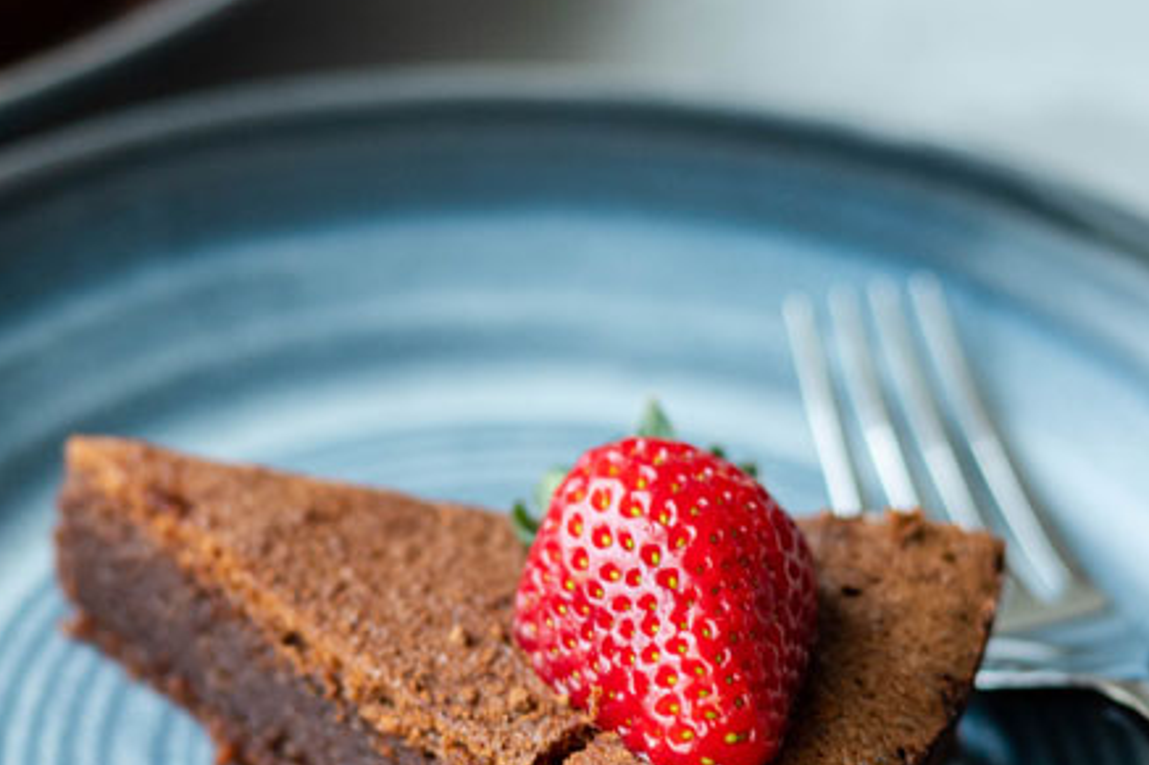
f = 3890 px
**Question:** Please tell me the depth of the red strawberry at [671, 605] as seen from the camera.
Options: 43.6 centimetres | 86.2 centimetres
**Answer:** 43.6 centimetres

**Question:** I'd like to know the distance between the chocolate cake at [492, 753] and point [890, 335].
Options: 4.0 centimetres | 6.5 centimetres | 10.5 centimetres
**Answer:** 10.5 centimetres

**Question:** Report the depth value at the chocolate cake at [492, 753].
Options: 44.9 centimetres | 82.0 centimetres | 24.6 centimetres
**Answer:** 44.9 centimetres

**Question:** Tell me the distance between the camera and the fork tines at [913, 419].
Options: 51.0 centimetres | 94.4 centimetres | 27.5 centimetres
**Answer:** 51.0 centimetres

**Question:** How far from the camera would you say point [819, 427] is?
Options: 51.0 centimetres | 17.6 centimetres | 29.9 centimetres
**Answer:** 51.0 centimetres

